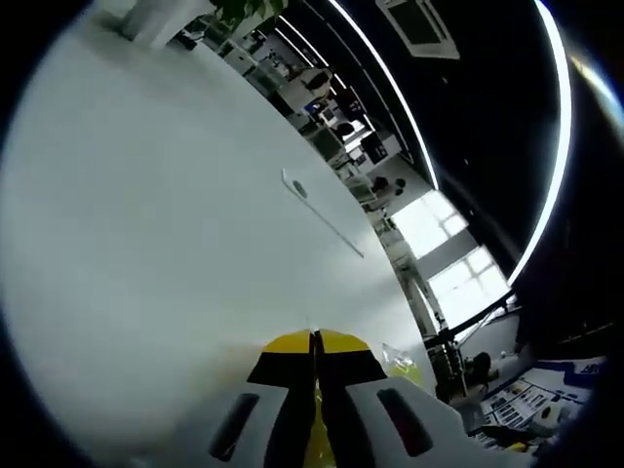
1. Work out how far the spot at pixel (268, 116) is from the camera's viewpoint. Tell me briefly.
Along the camera's viewing axis, the spot at pixel (268, 116) is 539 millimetres out.
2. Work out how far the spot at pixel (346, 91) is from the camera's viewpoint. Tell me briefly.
Along the camera's viewing axis, the spot at pixel (346, 91) is 2674 millimetres out.
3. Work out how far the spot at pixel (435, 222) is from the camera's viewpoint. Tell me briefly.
Along the camera's viewing axis, the spot at pixel (435, 222) is 4934 millimetres out.
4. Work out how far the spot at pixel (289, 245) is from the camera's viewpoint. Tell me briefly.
Along the camera's viewing axis, the spot at pixel (289, 245) is 234 millimetres out.
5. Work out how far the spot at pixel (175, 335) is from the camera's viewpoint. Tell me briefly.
Along the camera's viewing axis, the spot at pixel (175, 335) is 78 millimetres out.
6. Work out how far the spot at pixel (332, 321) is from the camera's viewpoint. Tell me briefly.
Along the camera's viewing axis, the spot at pixel (332, 321) is 219 millimetres out.
